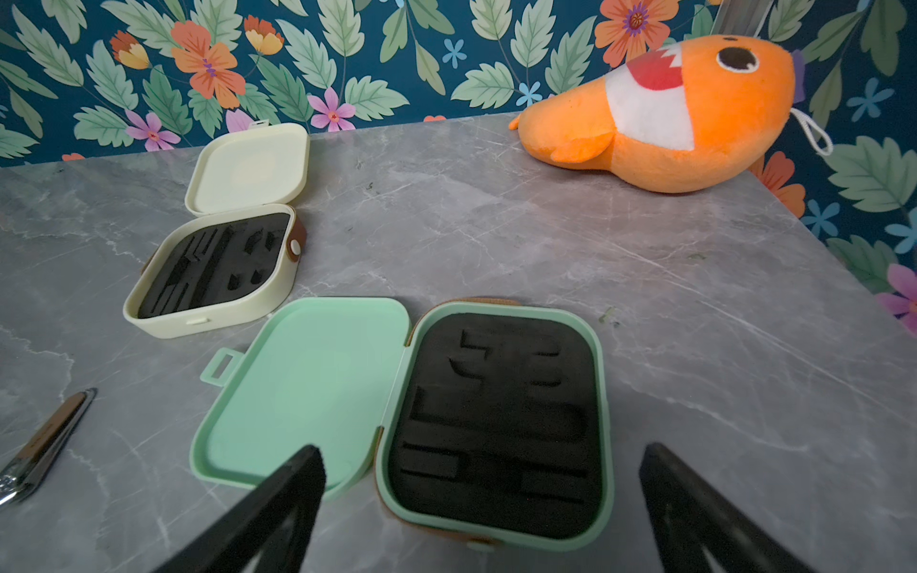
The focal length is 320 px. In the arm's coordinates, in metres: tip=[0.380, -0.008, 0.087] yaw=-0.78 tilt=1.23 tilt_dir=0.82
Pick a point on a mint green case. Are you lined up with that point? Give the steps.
Mint green case: at (316, 387)
Where the gripper would land if lowered vertically: (477, 515)
Error right in the picture: about -0.097 m
Error up in the picture: about 0.063 m
Picture right, in the arm's axes = (cos(yaw), sin(yaw)) = (cos(-0.78), sin(-0.78)) = (0.711, -0.703)
Picture up, in the arm's axes = (-sin(yaw), cos(yaw)) = (0.703, 0.711)
Move = error right * picture right + error up * picture up = -0.097 * (0.711, -0.703) + 0.063 * (0.703, 0.711) = (-0.025, 0.113) m
Goal = tip + move = (0.380, -0.008) + (-0.025, 0.113) = (0.355, 0.105) m
Length of the move = sqrt((-0.025)^2 + 0.113^2) = 0.116 m
Lined up (within 0.02 m)? 0.116 >= 0.02, so no
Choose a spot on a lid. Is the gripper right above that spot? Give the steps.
Lid: at (250, 170)
Where the gripper would land if lowered vertically: (477, 515)
Error right in the picture: about -0.212 m
Error up in the picture: about 0.259 m
Picture right, in the arm's axes = (cos(yaw), sin(yaw)) = (cos(-0.78), sin(-0.78)) = (0.711, -0.703)
Picture up, in the arm's axes = (-sin(yaw), cos(yaw)) = (0.703, 0.711)
Move = error right * picture right + error up * picture up = -0.212 * (0.711, -0.703) + 0.259 * (0.703, 0.711) = (0.031, 0.333) m
Goal = tip + move = (0.380, -0.008) + (0.031, 0.333) = (0.411, 0.325) m
Length of the move = sqrt(0.031^2 + 0.333^2) = 0.334 m
Lined up (within 0.02 m)? 0.334 >= 0.02, so no
